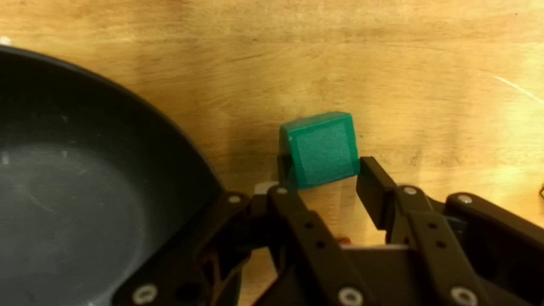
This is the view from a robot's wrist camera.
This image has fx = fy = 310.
Prompt: How far back is the point at (261, 162) relative to the point at (199, 231), as seen by the camera, in metres?
Response: 0.087 m

Prompt: Which has more distance from the camera: the point at (311, 261) or the point at (208, 69)?
Response: the point at (208, 69)

Prompt: Let me check the distance from the point at (199, 231) to the point at (255, 217). Answer in metres.
Response: 0.024 m

Prompt: How far from the camera would you say the point at (203, 75) is, in metres?
Response: 0.175 m

Prompt: Between the point at (208, 69) and the point at (203, 75), how far is it, in metres?
Response: 0.004 m

Prompt: So how far away from us is the point at (53, 282) in this picture, in metres?
Response: 0.179 m

Prompt: How far away does the point at (255, 217) sit from the point where this was shot, in metres?
Response: 0.116 m

